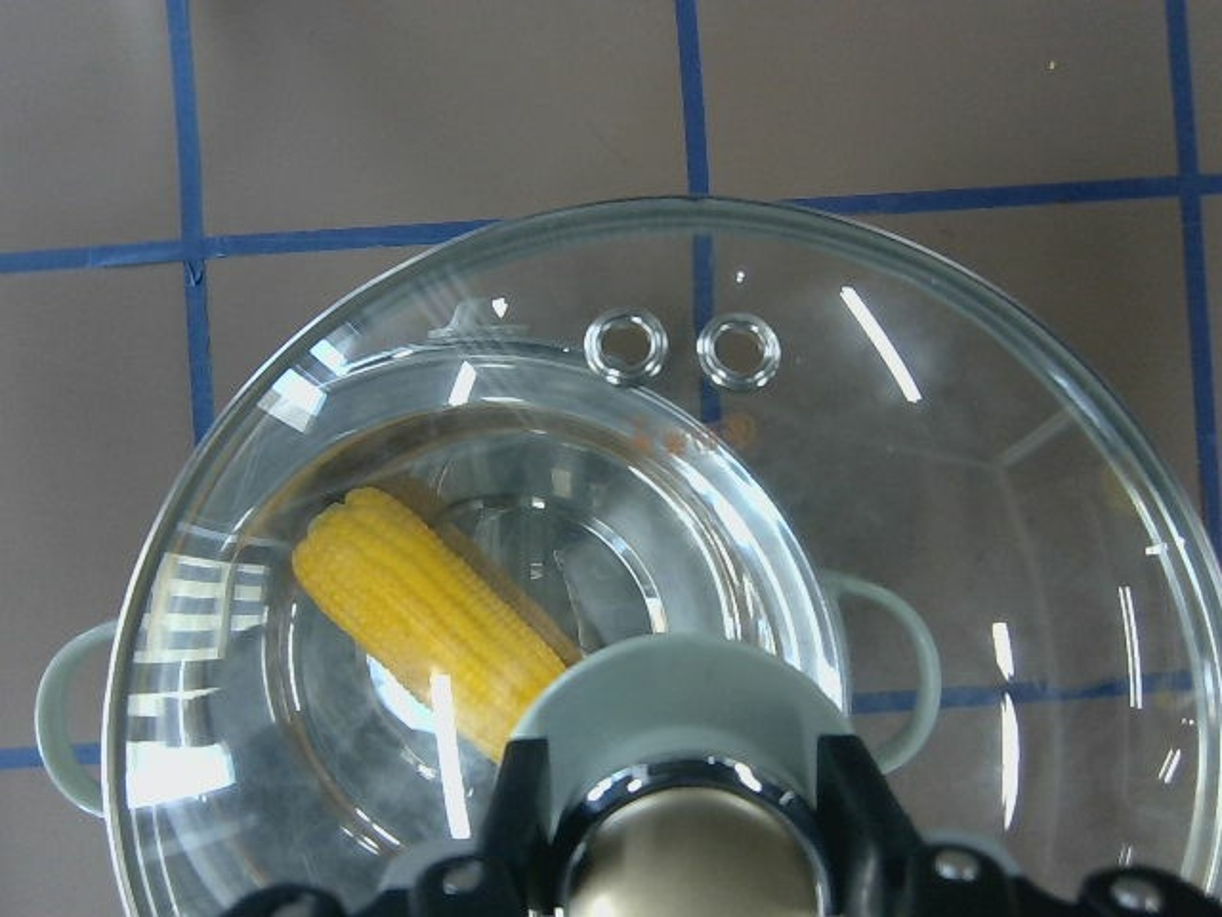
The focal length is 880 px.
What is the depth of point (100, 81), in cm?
41.8
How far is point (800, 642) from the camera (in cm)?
30.6
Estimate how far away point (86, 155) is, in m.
0.419
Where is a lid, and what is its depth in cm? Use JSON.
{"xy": [766, 381], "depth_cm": 25.7}
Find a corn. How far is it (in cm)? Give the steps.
Location: (371, 562)
Edge pixels: (384, 663), (470, 566)
Span in the image = √((470 - 384)² + (663 - 566)²) = 130 px
Physical span ≈ 4.1 cm
Depth = focal length × physical span / span in the image = 880 × 4.1 / 130 = 27.8 cm
